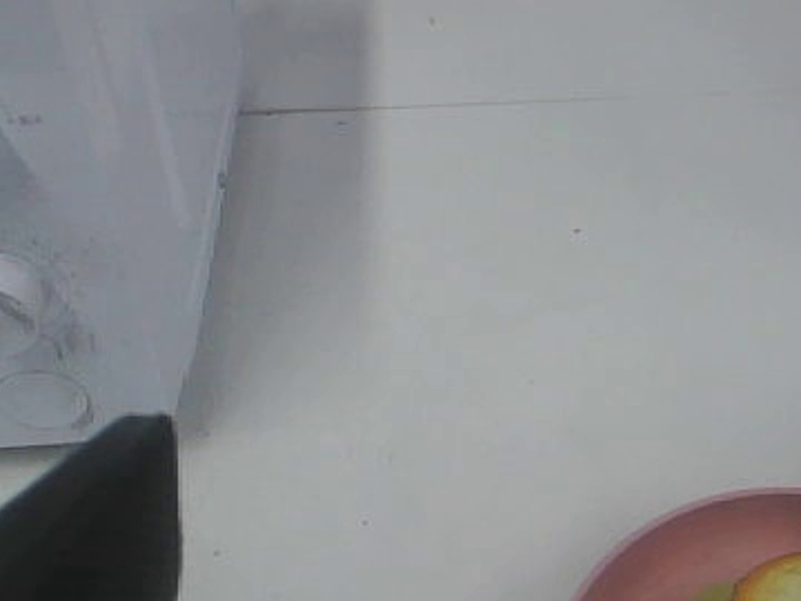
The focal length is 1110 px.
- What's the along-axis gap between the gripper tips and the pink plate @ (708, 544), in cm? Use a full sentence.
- Along where the gripper points, the separation between its tips and the pink plate @ (708, 544) is 24.6 cm.
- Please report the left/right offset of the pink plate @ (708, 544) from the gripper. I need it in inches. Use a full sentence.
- The lateral offset of the pink plate @ (708, 544) from the gripper fingertips is 3.3 in to the right.
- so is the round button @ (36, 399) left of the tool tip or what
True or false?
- True.
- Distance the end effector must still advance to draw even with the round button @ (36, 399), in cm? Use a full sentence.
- Counting only the direction the gripper points, the round button @ (36, 399) is ahead of the jaw tips by 28.9 cm.
